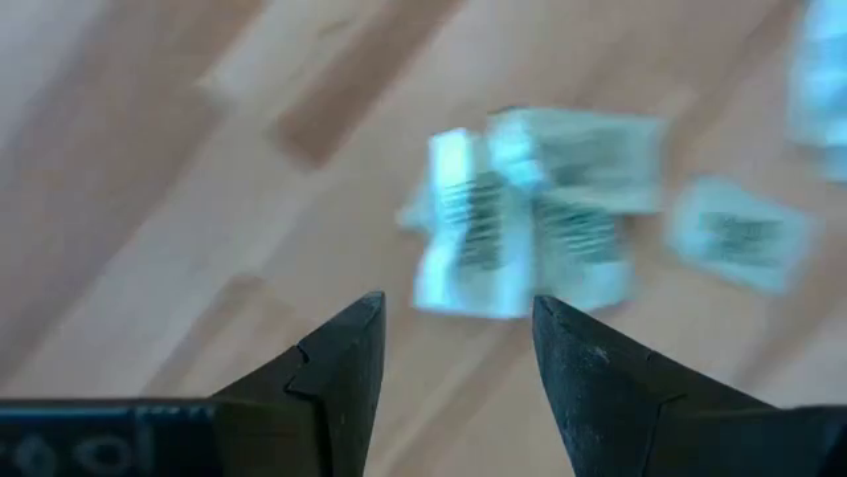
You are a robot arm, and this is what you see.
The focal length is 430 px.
### The gripper needs to line up with the white packet at pixel 739,236; what side-to-side move does that take?
A: 12 cm right B: 12 cm left
A

### How far forward of the tool tip is the white packet at pixel 739,236, along the tool axis?
A: 7 cm B: 13 cm
A

